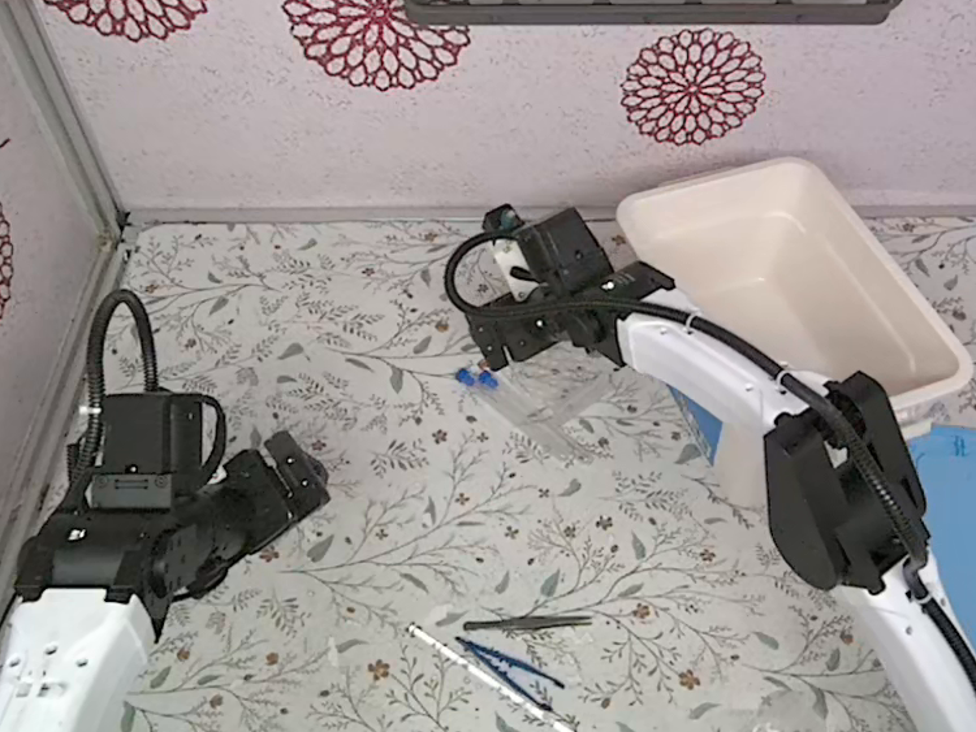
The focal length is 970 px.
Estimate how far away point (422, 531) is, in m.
0.965
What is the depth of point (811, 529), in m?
0.639
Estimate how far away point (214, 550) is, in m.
0.667
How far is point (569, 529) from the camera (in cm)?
96.7
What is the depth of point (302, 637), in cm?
89.5
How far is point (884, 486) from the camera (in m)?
0.659
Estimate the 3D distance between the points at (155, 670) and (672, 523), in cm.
50.2
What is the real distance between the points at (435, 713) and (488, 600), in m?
0.113
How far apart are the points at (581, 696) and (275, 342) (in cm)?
51.8
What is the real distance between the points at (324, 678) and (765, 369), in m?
0.491
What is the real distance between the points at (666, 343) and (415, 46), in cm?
54.1
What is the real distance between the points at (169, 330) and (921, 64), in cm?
92.8
